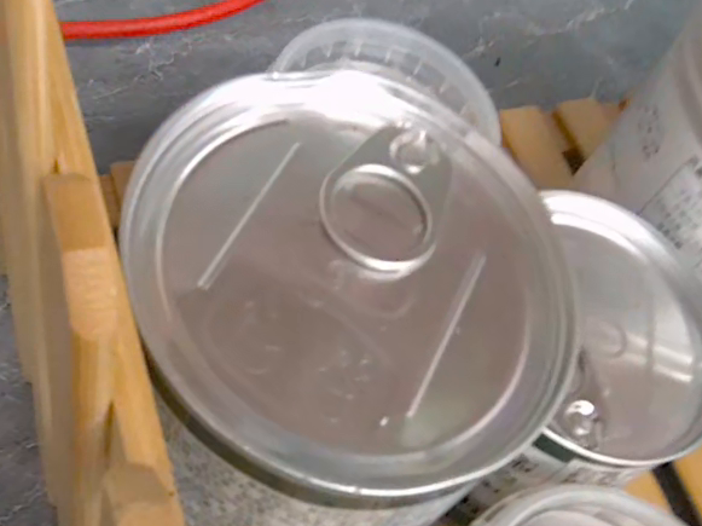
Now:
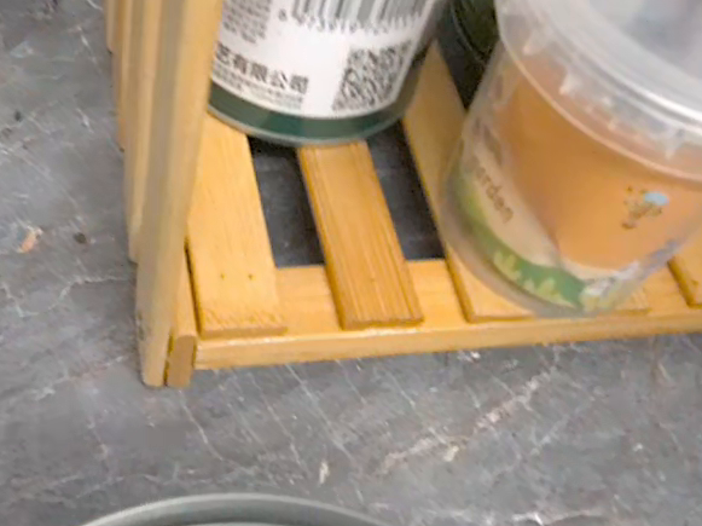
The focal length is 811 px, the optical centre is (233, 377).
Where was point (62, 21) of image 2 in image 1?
out of view
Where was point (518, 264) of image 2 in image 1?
out of view
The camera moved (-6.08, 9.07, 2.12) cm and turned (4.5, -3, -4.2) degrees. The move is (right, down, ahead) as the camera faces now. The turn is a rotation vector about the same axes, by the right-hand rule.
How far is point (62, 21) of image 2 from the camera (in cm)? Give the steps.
In image 1: out of view, so can't triangulate
Estimated depth ~ 24.6 cm
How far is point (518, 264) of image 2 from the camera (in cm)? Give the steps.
In image 1: out of view, so can't triangulate
Estimated depth ~ 18.4 cm
